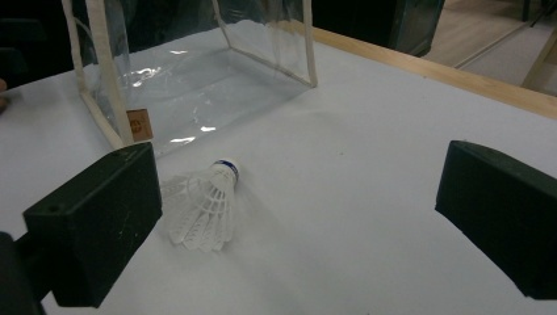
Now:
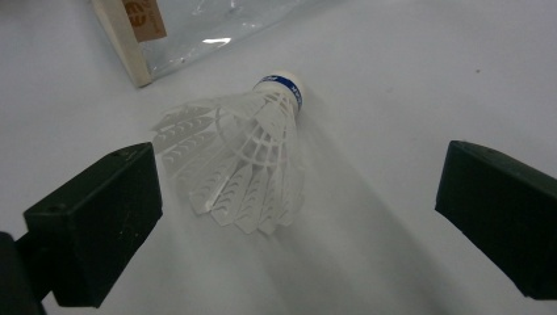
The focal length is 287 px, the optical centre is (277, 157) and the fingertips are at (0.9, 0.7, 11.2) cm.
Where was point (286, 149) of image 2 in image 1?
[229, 202]
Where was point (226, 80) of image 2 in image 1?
[191, 164]
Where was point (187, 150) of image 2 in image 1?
[169, 204]
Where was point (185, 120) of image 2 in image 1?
[170, 186]
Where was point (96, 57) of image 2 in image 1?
[96, 151]
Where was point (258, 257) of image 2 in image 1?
[212, 265]
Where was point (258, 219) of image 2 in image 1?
[212, 244]
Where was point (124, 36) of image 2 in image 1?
[126, 139]
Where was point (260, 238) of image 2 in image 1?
[214, 254]
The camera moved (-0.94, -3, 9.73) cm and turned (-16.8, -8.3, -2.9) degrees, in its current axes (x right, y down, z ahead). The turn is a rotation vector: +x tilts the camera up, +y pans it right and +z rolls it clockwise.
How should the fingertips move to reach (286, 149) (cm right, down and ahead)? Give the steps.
Same point in image 1: (229, 202)
Lens distortion: small
With the camera's turn undone = (229, 202) rotated by (16.8, 8.3, 2.9) degrees = (271, 116)
Parallax in y = 116 - 149 = -33 px
Pixels from centre = 116 - 157 = -41 px
Depth = (focal length * move down - pixels from centre * move ahead) / parallax = (287 * (-3) - (-41) * 9.73) / (-33) = (-861 - (-398.93)) / (-33) = -462.07 / (-33) = 14.0 cm
Right of the camera = (x - centre x) * depth / focal length = (286 - 277) * 14.0 / 287 = 0.4 cm
Down from the camera = (y - centre y) * depth / focal length = (149 - 157) * 14.0 / 287 = -0.4 cm
From the fingertips = (right, down, depth) - fingertips = (0.4, -0.4, 14.0) - (0.9, 0.7, 11.2) = (-0.5, -1.1, 2.8) cm
Between the fingers? no
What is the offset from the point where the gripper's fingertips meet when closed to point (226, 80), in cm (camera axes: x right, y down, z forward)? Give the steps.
Same point in image 1: (191, 164)
Lens distortion: small
With the camera's turn undone = (191, 164) rotated by (16.8, 8.3, 2.9) degrees = (235, 76)
Parallax in x = 235 - 226 = 9 px, too small to triangulate
Depth: about 18.1 cm
Right of the camera = (x - centre x) * depth / focal length = (226 - 277) * 18.1 / 287 = -3.2 cm
Down from the camera = (y - centre y) * depth / focal length = (80 - 157) * 18.1 / 287 = -4.9 cm
From the fingertips = (right, down, depth) - fingertips = (-3.2, -4.9, 18.1) - (0.9, 0.7, 11.2) = (-4.1, -5.6, 6.9) cm
Between the fingers? no
